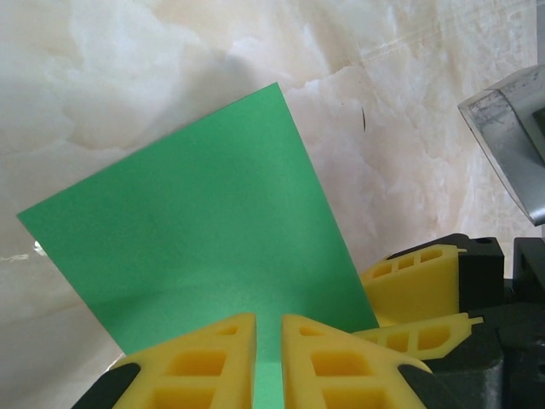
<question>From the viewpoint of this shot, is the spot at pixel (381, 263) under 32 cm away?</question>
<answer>yes</answer>
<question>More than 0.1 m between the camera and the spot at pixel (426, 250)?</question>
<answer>yes</answer>
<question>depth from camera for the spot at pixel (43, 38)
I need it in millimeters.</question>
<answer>86 mm</answer>
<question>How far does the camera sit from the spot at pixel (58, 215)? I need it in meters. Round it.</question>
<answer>0.09 m</answer>
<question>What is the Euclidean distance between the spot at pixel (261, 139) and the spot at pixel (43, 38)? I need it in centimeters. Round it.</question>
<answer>7 cm</answer>
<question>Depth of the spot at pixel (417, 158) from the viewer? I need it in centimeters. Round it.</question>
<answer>23 cm</answer>
